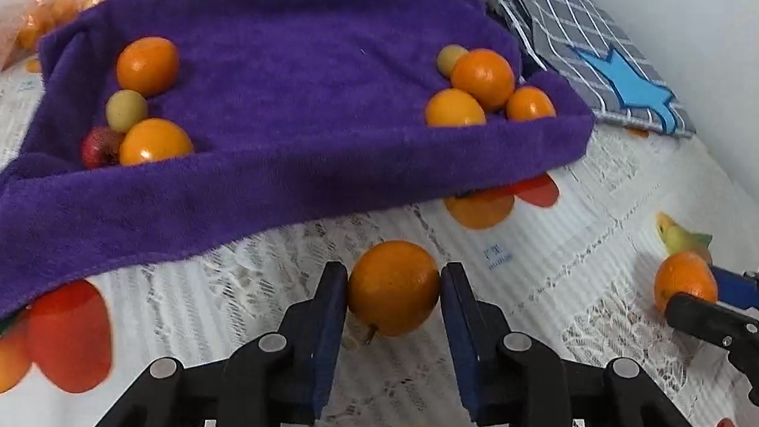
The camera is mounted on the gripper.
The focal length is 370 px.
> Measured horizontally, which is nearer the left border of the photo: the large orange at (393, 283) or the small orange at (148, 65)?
the small orange
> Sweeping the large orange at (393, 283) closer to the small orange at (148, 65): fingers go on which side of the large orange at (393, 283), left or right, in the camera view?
right
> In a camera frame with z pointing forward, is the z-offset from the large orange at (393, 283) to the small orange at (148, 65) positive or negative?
positive
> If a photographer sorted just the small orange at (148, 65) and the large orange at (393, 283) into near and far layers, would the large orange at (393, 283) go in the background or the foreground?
the foreground
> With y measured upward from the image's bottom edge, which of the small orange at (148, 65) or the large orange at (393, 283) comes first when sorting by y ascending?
the large orange
